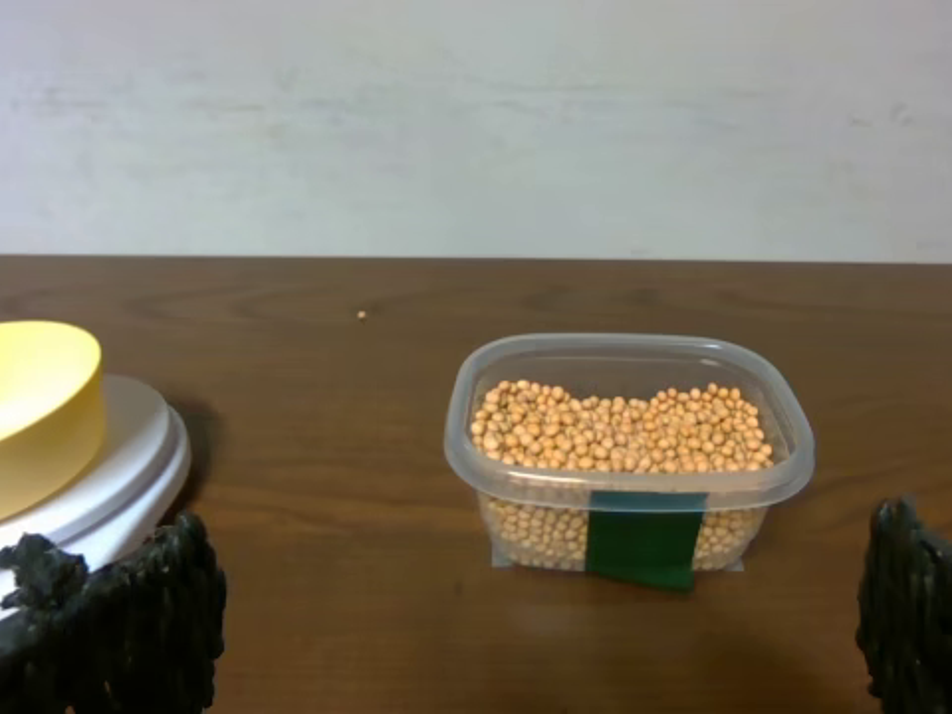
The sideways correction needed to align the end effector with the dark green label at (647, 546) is 2.0 in right.
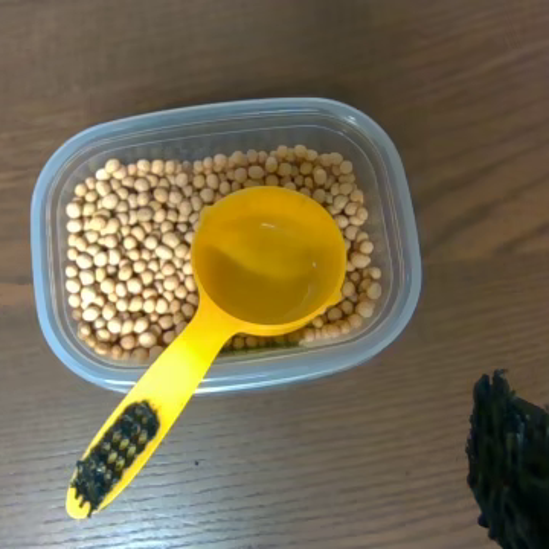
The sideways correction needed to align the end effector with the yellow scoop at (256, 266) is 0.9 in right.
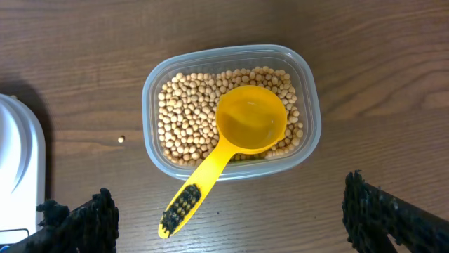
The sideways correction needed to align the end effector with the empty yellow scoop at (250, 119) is 1.0 in right.
